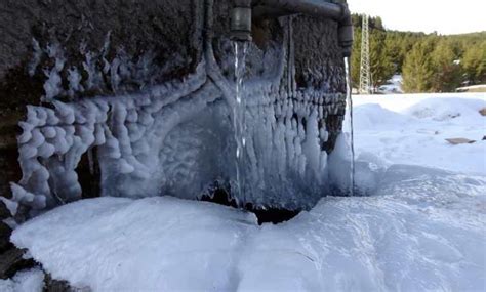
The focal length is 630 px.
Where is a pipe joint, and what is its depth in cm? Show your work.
Location: (241, 24)
Edge pixels: (240, 40), (241, 6)
Size in pixels = √((241 - 240)² + (40 - 6)²) = 34 px
Actual size ≈ 8.3 cm
Depth = focal length · actual size / size in pixels = 630 · 8.3 / 34 = 153.8 cm
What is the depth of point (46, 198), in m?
1.315
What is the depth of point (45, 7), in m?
1.315
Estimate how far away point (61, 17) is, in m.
1.339
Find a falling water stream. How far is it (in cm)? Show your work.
Location: (239, 117)
Edge pixels: (237, 41), (243, 203)
Size in pixels = √((243 - 237)² + (203 - 41)²) = 162 px
Actual size ≈ 43.8 cm
Depth = focal length · actual size / size in pixels = 630 · 43.8 / 162 = 170.3 cm
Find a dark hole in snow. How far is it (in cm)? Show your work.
Location: (250, 208)
Edge pixels: (204, 195), (291, 218)
Size in pixels = √((291 - 204)² + (218 - 195)²) = 90 px
Actual size ≈ 27.4 cm
Depth = focal length · actual size / size in pixels = 630 · 27.4 / 90 = 191.8 cm
